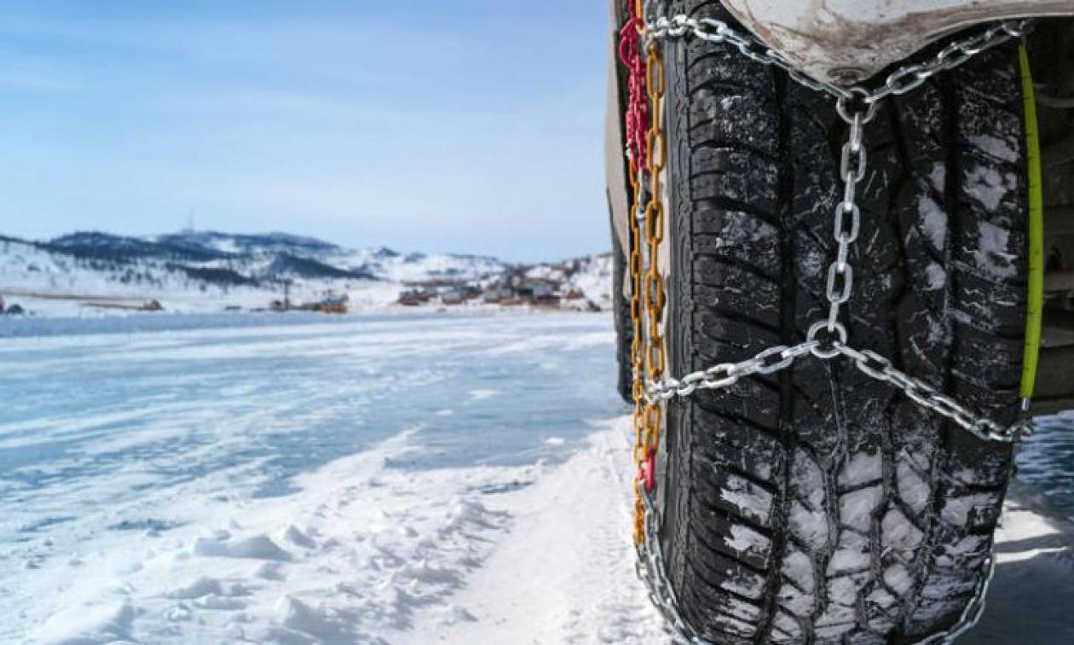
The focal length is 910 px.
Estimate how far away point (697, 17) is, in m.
0.661
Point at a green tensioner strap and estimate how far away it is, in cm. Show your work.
Position in the image: (1035, 232)
Edge pixels: (1024, 45), (1031, 397)
Apparent size = √((1031 − 1024)² + (397 − 45)²) = 352 px
Real size ≈ 25.0 cm
Depth = focal length × real size / apparent size = 910 × 25.0 / 352 = 64.6 cm
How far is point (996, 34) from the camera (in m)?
0.608
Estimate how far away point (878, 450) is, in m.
0.640
